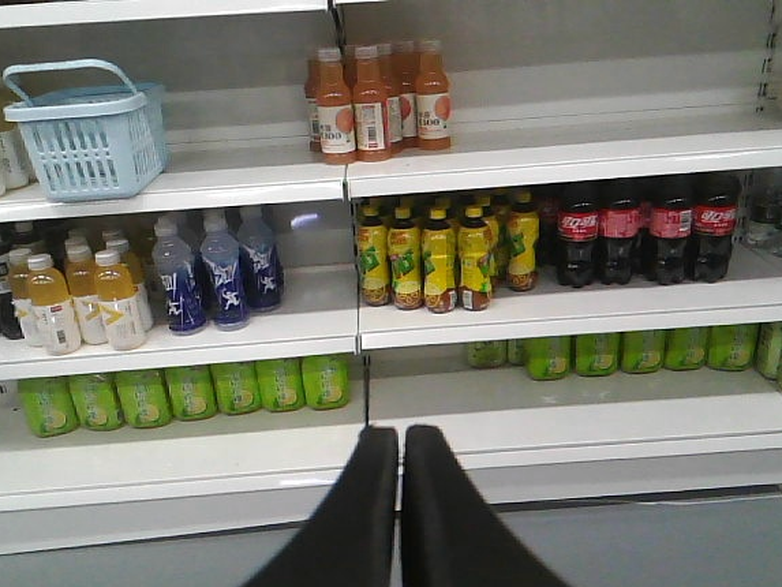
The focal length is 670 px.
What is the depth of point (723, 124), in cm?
134.8
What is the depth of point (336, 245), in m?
1.566
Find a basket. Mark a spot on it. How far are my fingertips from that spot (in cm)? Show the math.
Where the fingertips would meet: pixel (404, 474), depth ≈ 12.0 cm
Basket: pixel (96, 152), depth ≈ 106.5 cm
Ahead = object depth − fingertip depth = 106.5 − 12.0 = 94.5 cm
Right of the fingertips ≈ -48.3 cm
Down from the fingertips ≈ -27.2 cm
Straight-line distance = √(ahead² + right² + down²) = √(94.5² + (-48.3)² + (-27.2)²) = 109.6 cm
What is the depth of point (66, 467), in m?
1.358
